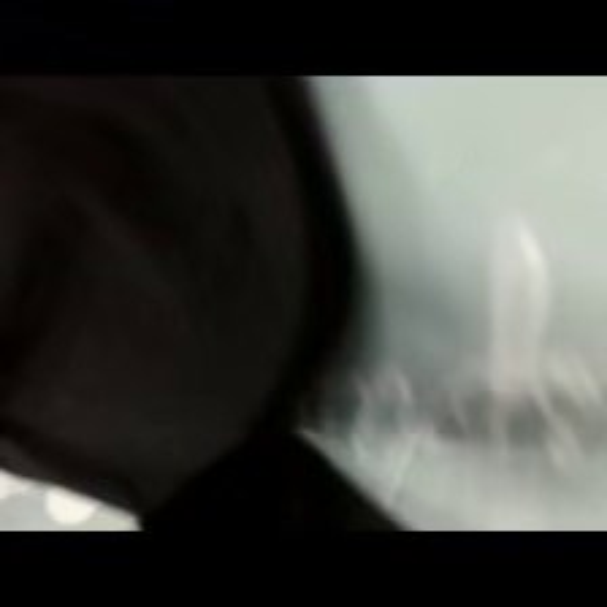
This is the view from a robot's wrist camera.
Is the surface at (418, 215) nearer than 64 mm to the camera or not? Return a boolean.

false

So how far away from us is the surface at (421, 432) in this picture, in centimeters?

Looks like 15 cm.

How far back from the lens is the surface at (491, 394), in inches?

The camera is 5 in from the surface at (491, 394).

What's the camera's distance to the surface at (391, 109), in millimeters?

The surface at (391, 109) sits about 115 mm away.

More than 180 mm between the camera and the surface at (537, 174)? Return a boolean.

false

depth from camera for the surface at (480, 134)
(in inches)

It's about 4 in away.

